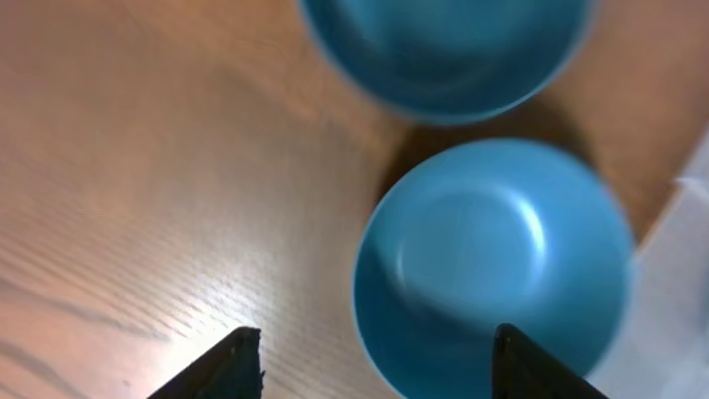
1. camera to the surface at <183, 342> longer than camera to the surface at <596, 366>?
Yes
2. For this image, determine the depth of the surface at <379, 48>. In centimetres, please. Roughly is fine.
29 centimetres
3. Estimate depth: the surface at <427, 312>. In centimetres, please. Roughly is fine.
31 centimetres
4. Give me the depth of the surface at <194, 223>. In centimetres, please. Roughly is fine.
30 centimetres
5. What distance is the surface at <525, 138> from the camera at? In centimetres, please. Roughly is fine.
30 centimetres
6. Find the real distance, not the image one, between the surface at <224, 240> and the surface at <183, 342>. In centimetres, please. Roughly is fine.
8 centimetres
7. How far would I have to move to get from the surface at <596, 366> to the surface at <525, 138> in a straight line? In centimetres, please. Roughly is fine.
15 centimetres
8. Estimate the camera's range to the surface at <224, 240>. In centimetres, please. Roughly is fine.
30 centimetres
